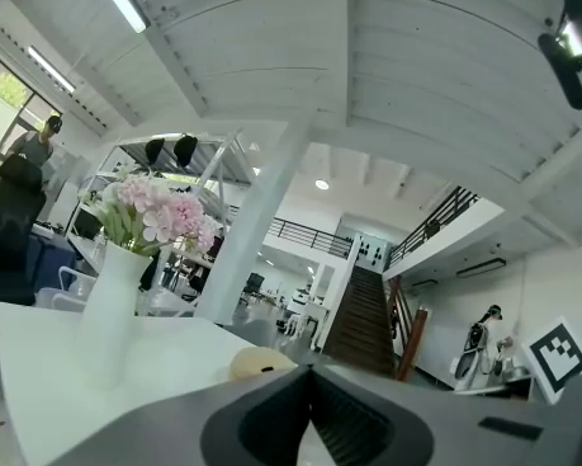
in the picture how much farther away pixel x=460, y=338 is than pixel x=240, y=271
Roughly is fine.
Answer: 0.9 metres.
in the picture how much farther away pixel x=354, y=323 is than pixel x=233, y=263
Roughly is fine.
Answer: 1.8 metres.
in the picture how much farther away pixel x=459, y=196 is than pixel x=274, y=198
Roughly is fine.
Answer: 1.2 metres.
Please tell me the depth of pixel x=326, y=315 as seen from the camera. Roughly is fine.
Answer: 2.9 metres.
